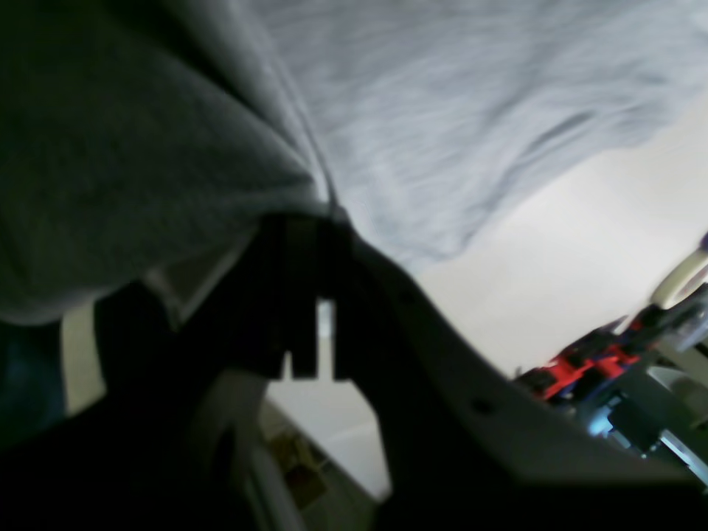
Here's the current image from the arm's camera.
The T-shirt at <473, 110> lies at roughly two hundred ten millimetres from the camera.
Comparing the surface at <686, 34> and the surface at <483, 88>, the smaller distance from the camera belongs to the surface at <483, 88>.
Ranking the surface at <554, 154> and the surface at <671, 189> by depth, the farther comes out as the surface at <671, 189>.
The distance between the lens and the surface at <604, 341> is five hundred ninety-six millimetres.
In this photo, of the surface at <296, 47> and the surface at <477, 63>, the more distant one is the surface at <477, 63>.
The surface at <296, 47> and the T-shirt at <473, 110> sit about one hundred eight millimetres from each other.
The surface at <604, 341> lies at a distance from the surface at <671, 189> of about two hundred forty-eight millimetres.
